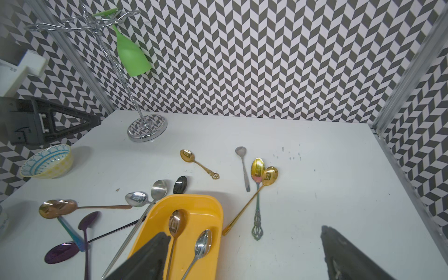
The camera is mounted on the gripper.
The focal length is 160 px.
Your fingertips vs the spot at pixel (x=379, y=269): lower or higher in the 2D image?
Higher.
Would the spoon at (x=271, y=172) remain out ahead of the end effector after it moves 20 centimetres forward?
Yes.
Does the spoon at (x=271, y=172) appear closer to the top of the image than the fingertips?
Yes.
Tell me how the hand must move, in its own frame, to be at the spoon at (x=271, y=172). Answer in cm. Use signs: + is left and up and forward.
[-9.7, -17.1, 30.5]
